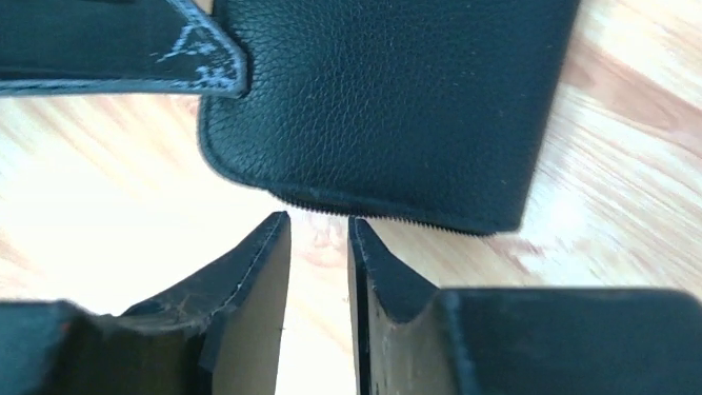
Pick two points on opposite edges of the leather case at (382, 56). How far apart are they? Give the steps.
Physical size ≈ 9.6 cm
Opposite edges: (233, 38), (556, 79)
Apparent size = √((556 − 233)² + (79 − 38)²) = 326 px
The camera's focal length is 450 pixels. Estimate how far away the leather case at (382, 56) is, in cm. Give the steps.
Depth = focal length × physical size / apparent size = 450 × 9.6 / 326 = 13.3 cm
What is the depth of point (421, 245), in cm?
17.2
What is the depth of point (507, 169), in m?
0.137
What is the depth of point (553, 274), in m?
0.159
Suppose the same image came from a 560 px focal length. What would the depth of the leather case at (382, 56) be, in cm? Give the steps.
Depth = focal length × physical size / apparent size = 560 × 9.6 / 326 = 16.5 cm
